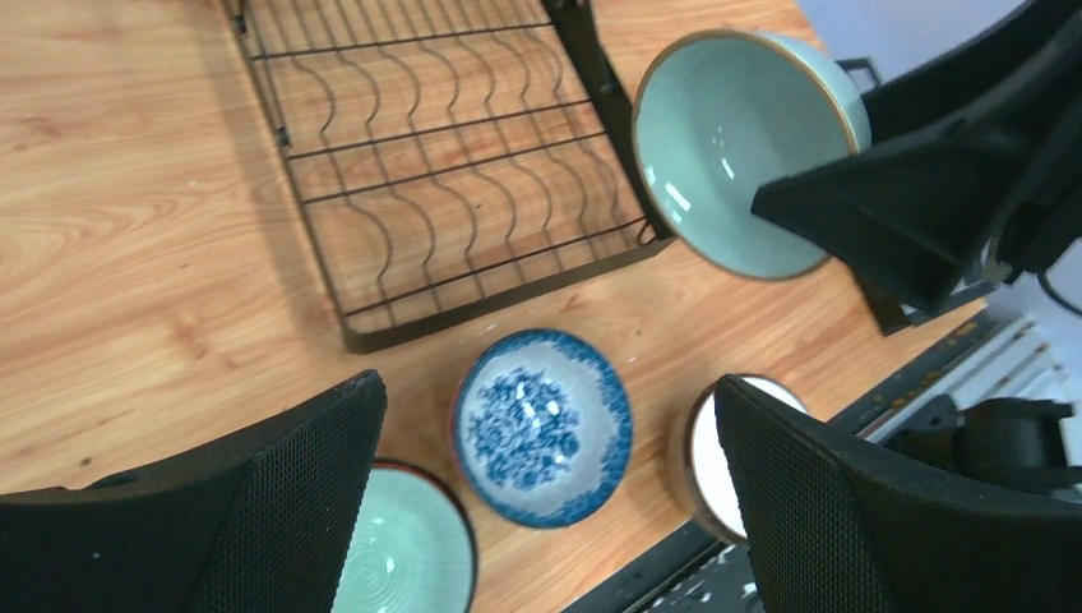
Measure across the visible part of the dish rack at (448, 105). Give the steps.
Actual size: about 28.4 cm
Edge pixels: (291, 182), (612, 70)
Apparent size = sqrt((612 - 291)^2 + (182 - 70)^2) = 340 px
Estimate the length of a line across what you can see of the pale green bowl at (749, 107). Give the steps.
Actual size: about 10.6 cm
Edge pixels: (701, 253), (786, 37)
Apparent size = sqrt((786 - 701)^2 + (253 - 37)^2) = 232 px
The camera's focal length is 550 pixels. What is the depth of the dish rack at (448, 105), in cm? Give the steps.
Distance = focal length * actual size / apparent size = 550 * 28.4 / 340 = 45.9 cm
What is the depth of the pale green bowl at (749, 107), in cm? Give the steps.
Distance = focal length * actual size / apparent size = 550 * 10.6 / 232 = 25.1 cm
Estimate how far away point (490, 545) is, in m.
0.392
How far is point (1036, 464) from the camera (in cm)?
41.0
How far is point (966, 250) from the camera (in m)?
0.186
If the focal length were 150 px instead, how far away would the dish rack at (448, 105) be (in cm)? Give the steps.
Distance = focal length * actual size / apparent size = 150 * 28.4 / 340 = 12.5 cm
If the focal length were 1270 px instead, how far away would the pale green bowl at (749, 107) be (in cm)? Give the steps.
Distance = focal length * actual size / apparent size = 1270 * 10.6 / 232 = 58.0 cm
